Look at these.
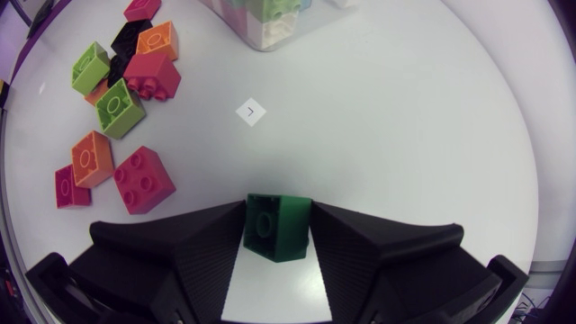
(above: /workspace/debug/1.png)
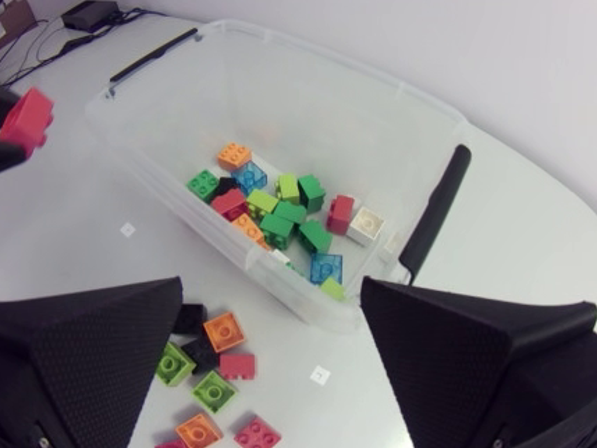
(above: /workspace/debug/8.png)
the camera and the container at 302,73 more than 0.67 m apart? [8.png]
no

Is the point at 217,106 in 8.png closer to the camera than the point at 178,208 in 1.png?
no

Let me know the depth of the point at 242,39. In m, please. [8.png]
0.287 m

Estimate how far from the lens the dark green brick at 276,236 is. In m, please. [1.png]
0.111 m

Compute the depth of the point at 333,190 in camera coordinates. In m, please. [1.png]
0.128 m

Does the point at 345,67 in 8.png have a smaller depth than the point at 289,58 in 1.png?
no

